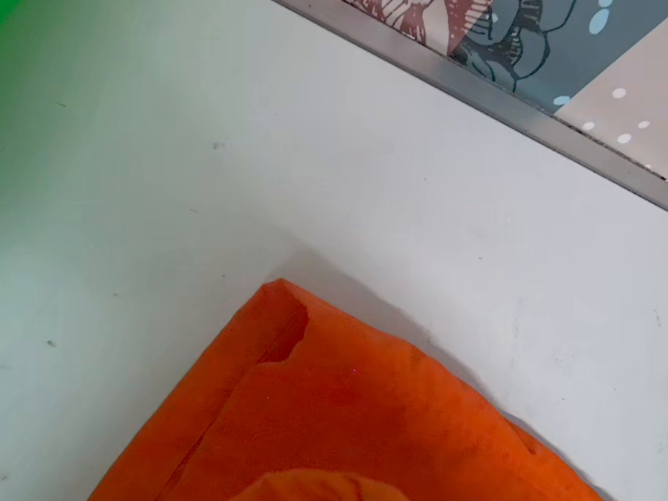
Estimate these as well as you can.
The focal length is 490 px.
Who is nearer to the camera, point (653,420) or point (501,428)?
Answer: point (501,428)
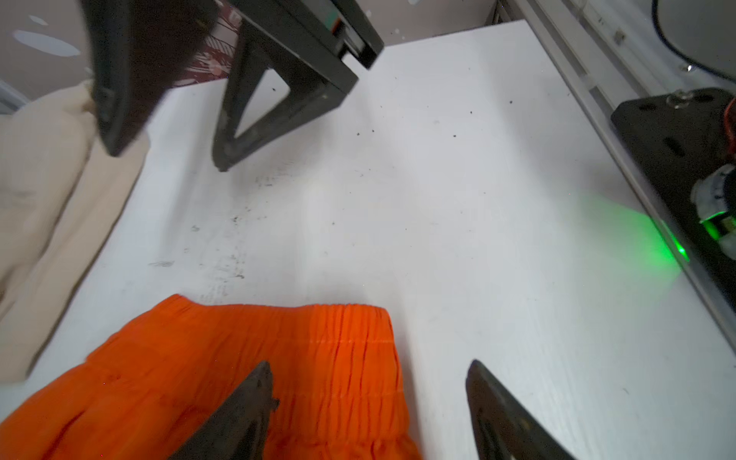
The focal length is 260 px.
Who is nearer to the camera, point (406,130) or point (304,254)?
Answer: point (304,254)
